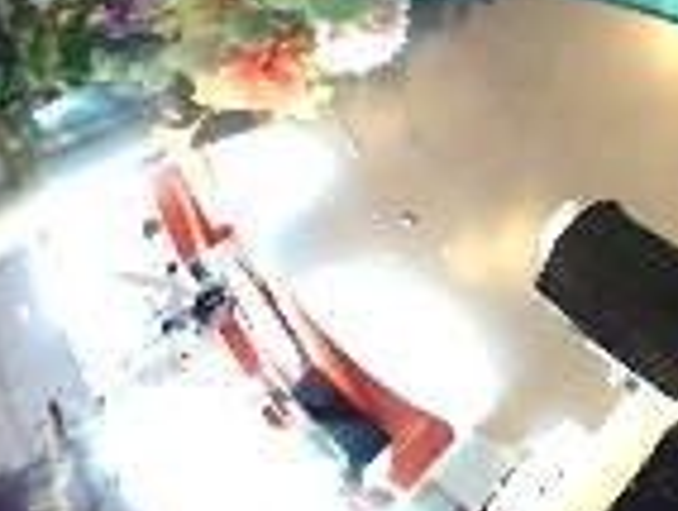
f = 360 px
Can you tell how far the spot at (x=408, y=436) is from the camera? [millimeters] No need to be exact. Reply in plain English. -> Approximately 1213 mm.
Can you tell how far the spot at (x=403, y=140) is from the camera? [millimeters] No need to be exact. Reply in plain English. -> Roughly 257 mm.
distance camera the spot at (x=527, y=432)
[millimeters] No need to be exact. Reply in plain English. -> 296 mm, roughly.
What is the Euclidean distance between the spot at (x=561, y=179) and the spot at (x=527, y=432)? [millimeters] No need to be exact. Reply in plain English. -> The distance is about 264 mm.
